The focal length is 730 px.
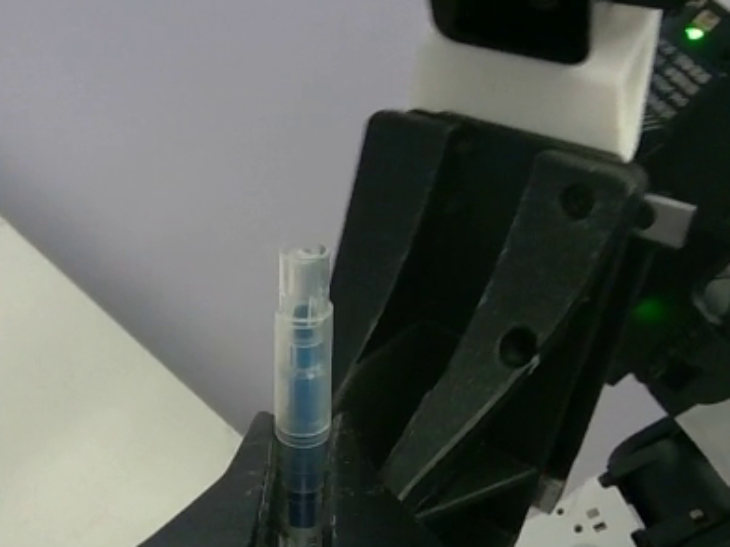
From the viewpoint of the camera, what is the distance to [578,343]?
0.542 feet

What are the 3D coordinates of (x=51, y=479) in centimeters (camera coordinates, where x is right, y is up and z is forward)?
(-26.3, -17.2, 58.5)

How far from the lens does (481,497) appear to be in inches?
6.61

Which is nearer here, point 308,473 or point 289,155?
point 308,473

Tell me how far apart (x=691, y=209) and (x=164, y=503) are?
596 millimetres

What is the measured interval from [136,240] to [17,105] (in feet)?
0.620

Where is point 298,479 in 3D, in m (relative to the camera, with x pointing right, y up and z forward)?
(-0.011, -0.035, 0.119)

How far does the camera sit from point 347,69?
710 mm

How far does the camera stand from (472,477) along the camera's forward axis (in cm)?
17.0

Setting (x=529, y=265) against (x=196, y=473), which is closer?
(x=529, y=265)

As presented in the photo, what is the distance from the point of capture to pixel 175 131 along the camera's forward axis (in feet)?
2.496

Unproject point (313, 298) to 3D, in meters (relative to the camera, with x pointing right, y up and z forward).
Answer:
(-0.008, -0.004, 0.111)

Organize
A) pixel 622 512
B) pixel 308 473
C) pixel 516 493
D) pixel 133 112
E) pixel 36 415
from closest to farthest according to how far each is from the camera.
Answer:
pixel 308 473, pixel 516 493, pixel 622 512, pixel 36 415, pixel 133 112

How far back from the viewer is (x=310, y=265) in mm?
110

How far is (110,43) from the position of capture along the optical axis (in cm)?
74.6

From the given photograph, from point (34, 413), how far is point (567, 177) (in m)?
0.590

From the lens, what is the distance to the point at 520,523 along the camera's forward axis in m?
0.183

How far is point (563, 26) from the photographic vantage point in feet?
0.545

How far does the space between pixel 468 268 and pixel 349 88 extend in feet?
1.859

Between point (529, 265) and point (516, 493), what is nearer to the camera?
point (529, 265)

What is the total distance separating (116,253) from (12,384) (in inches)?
8.94

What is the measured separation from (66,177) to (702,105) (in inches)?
28.42

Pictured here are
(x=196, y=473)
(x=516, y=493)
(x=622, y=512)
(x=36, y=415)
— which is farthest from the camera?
(x=196, y=473)
